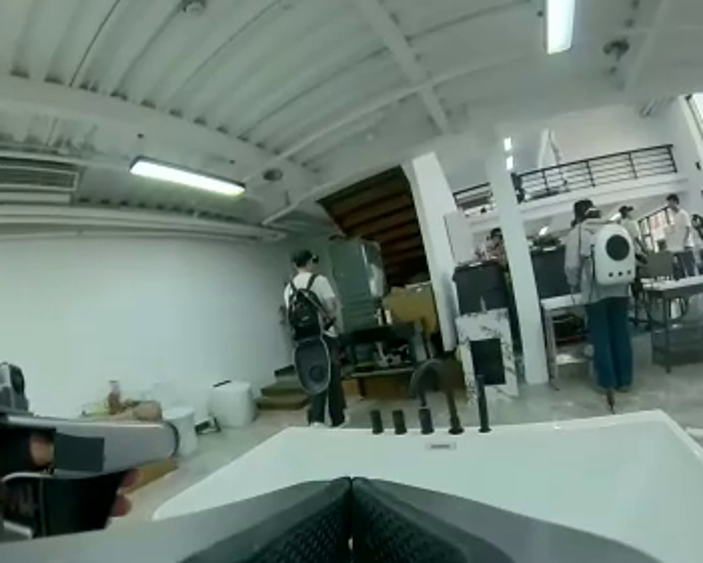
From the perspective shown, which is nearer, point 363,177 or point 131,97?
point 131,97

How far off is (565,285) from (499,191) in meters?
1.16

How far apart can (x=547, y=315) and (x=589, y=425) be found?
2052 mm

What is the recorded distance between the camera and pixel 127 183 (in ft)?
9.30

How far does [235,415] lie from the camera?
319.5cm

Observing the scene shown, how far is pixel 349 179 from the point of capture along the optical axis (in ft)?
12.01

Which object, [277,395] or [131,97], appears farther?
[277,395]

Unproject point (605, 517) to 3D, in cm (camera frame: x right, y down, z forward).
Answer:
(80.1, 69.6, 57.9)

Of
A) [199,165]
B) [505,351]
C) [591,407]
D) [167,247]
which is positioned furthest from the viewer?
[167,247]

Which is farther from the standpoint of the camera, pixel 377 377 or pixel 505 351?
pixel 377 377

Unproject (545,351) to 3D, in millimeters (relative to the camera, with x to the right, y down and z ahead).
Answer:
(1857, 616, 2515)

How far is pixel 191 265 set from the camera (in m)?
3.76

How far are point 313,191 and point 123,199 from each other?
229.4cm

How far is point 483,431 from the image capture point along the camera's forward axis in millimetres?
860

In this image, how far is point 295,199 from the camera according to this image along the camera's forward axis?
3.99 meters

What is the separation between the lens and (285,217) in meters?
4.72

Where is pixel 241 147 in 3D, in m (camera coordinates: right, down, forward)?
(-1.061, -1.329, 2.814)

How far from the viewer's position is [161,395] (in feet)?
9.67

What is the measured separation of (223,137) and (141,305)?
2.06 meters

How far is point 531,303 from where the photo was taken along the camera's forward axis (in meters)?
2.60

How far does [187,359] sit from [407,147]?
11.683ft

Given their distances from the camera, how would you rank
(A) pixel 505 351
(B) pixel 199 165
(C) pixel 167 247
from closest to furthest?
1. (A) pixel 505 351
2. (B) pixel 199 165
3. (C) pixel 167 247

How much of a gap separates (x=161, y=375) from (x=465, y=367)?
10.799ft
